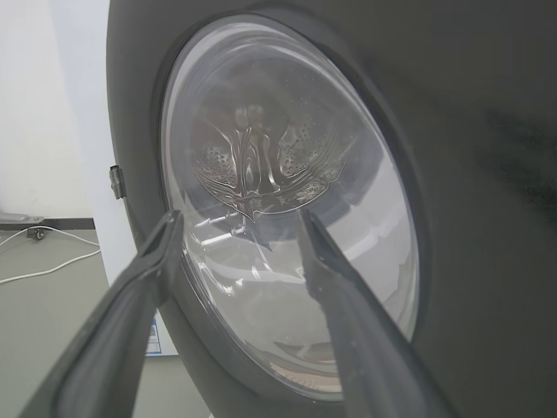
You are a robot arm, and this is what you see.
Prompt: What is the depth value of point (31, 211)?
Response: 98.2 centimetres

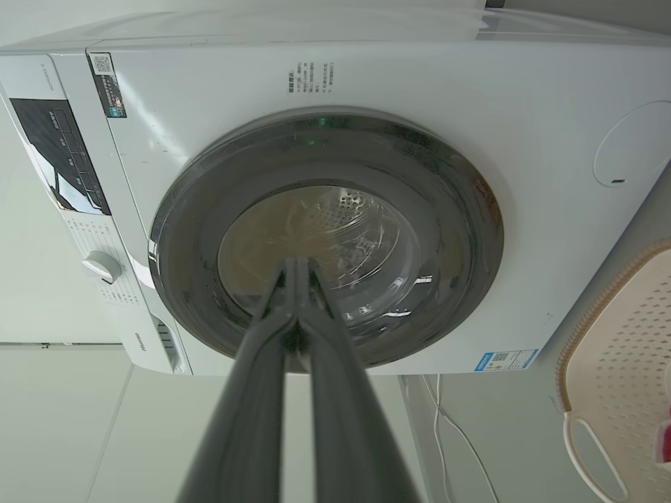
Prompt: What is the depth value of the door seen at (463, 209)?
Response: 44.2 centimetres

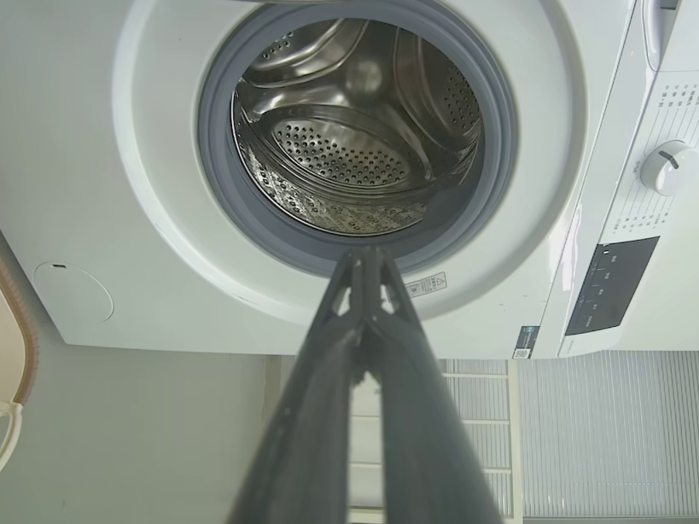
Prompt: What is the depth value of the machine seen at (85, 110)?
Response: 43.1 centimetres

